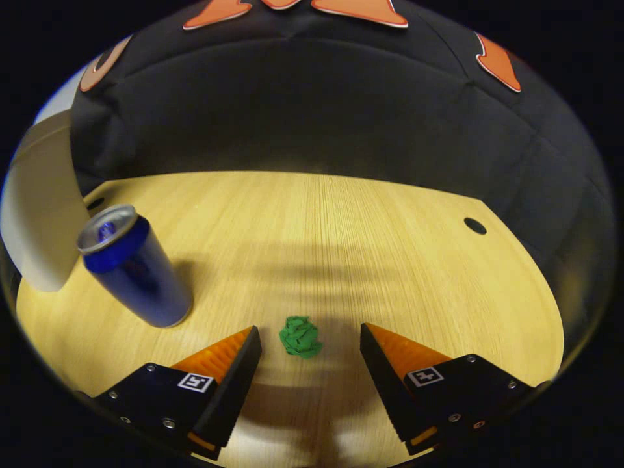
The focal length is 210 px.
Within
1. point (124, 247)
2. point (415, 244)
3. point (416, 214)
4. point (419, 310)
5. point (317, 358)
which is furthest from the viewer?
point (416, 214)

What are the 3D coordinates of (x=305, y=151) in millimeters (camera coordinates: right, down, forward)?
(-12, -187, 387)

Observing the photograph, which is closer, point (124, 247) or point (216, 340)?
point (124, 247)

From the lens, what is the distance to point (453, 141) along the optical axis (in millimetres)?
334

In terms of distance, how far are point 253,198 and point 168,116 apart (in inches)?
11.42

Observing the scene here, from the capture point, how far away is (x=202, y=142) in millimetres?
357

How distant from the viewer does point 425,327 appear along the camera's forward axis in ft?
0.578

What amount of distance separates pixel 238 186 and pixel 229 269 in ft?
0.724

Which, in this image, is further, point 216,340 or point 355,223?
point 355,223

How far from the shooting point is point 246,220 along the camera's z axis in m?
0.299

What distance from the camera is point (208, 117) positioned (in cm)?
31.0

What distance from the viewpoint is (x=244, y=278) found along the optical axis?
8.52 inches

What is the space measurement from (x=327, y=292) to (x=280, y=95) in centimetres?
35.9

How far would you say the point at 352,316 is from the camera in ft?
0.615

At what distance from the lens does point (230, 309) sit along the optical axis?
0.598 feet

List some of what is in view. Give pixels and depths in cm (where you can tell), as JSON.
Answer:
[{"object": "wooden desk", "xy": [340, 247], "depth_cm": 27.0}, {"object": "blue pop can", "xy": [135, 266], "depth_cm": 10.8}, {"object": "small green crumpled paper ball", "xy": [301, 337]}]

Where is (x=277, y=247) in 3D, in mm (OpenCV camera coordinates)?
(-43, 20, 260)

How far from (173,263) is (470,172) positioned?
24.93 inches
